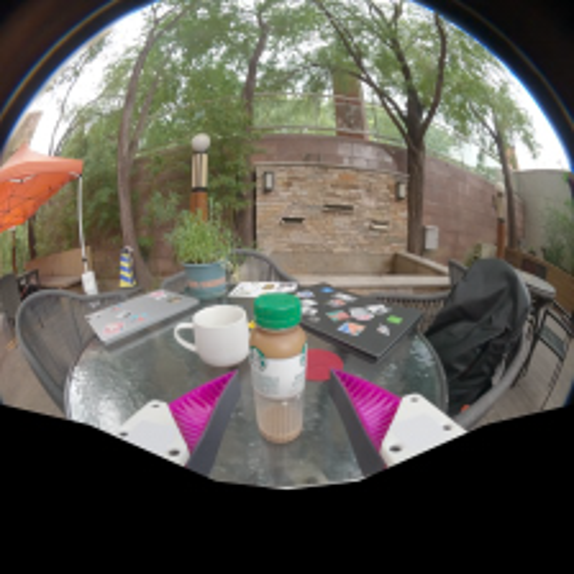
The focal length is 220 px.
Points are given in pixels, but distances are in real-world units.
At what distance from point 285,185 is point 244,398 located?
327.0cm

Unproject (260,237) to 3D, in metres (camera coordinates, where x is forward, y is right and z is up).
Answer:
(3.330, -0.405, 0.740)

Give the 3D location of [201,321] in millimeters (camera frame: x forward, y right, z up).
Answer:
(369, -149, -62)

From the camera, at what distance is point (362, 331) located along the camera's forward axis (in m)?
0.416

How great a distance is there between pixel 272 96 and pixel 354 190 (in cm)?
224.3

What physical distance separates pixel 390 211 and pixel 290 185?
1.647 m

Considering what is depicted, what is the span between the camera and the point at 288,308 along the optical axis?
177 mm

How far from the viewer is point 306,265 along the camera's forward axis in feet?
11.198

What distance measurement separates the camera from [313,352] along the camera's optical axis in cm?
39.2

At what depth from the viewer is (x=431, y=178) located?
10.335ft

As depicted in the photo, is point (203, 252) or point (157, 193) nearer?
point (203, 252)

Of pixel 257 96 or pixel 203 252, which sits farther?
pixel 257 96

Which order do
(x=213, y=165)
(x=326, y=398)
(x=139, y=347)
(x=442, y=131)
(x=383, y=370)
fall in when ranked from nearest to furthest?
(x=326, y=398) < (x=383, y=370) < (x=139, y=347) < (x=213, y=165) < (x=442, y=131)

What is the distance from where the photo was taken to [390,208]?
3196 mm

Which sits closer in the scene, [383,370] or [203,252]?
[383,370]

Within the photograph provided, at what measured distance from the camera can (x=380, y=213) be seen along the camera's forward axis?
126.99 inches

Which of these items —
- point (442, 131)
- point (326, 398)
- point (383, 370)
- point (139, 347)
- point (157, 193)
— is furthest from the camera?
point (442, 131)

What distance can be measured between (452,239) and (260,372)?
4752 millimetres

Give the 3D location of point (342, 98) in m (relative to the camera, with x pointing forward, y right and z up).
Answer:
(2.798, 0.978, 3.317)

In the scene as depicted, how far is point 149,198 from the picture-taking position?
317.0cm

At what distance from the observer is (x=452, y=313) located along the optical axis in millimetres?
479

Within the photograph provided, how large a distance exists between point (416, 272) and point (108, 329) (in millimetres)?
3254

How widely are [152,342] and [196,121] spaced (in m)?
3.251
